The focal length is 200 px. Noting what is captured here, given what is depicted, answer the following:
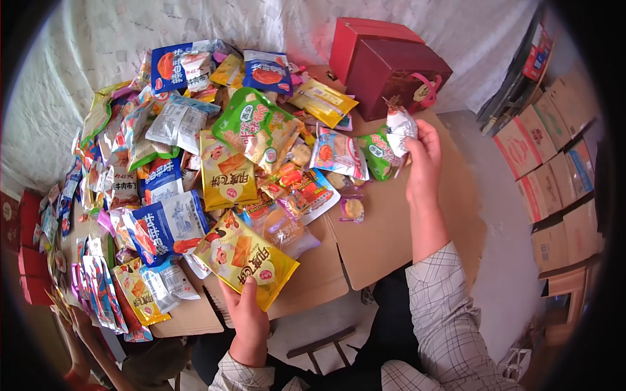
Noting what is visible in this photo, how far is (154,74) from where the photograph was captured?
0.310m

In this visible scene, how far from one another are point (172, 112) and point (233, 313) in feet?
1.196

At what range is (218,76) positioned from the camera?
34.5 centimetres

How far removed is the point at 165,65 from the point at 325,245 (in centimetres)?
54.0

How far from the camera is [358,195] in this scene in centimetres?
41.2

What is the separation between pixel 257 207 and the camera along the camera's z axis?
1.246 ft

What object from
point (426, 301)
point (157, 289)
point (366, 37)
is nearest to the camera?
point (426, 301)

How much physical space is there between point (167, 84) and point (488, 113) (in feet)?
6.918

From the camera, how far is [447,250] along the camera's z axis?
25.0cm

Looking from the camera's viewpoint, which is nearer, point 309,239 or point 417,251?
point 417,251

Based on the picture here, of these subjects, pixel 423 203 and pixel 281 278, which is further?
pixel 281 278

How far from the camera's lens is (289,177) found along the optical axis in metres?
0.388

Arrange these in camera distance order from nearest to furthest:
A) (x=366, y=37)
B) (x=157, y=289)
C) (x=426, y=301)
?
(x=426, y=301) → (x=157, y=289) → (x=366, y=37)

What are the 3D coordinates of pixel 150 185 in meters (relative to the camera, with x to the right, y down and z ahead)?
(-0.311, -0.004, 0.319)

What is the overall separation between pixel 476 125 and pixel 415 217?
65.01 inches

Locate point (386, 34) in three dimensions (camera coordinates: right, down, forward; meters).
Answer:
(0.221, -0.414, 0.390)

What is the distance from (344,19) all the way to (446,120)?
1.217 m

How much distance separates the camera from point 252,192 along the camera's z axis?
378mm

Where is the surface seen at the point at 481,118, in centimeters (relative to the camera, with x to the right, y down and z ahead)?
(155.7, -60.5, 116.1)

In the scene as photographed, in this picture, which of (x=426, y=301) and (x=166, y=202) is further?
(x=166, y=202)

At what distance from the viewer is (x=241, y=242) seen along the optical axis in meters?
0.315

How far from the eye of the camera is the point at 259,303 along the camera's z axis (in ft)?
0.908

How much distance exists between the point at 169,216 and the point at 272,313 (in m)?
0.269
